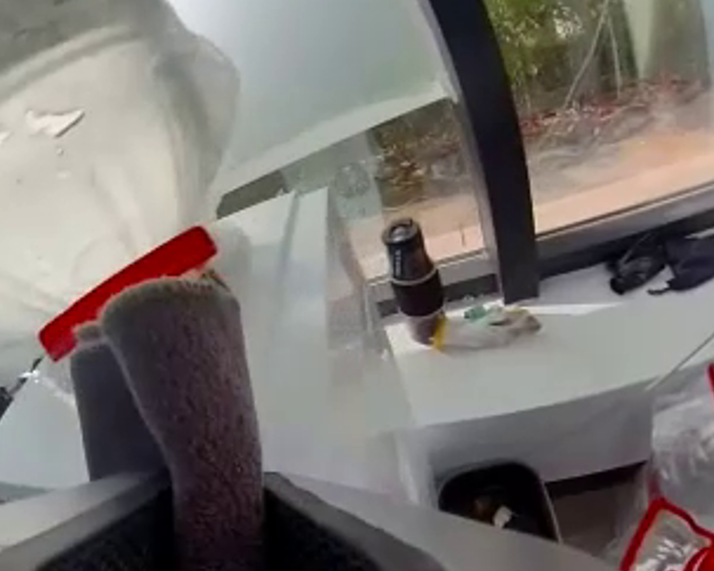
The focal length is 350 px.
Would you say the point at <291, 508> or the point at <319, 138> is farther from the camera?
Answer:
point at <319, 138>
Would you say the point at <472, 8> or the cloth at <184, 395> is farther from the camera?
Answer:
point at <472, 8>
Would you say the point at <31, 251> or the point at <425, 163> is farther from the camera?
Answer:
point at <425, 163>
